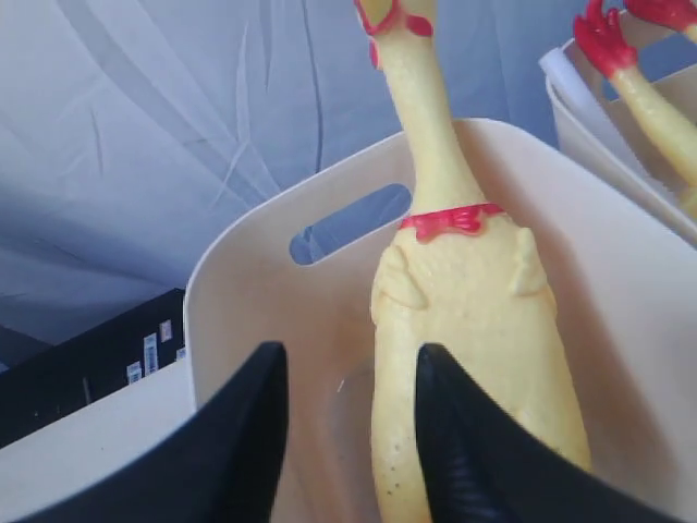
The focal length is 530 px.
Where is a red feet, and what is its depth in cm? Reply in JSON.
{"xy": [601, 43], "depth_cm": 27.2}
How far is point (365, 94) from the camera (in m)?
0.48
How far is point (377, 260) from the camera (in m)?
0.32
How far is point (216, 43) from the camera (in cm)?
42.7
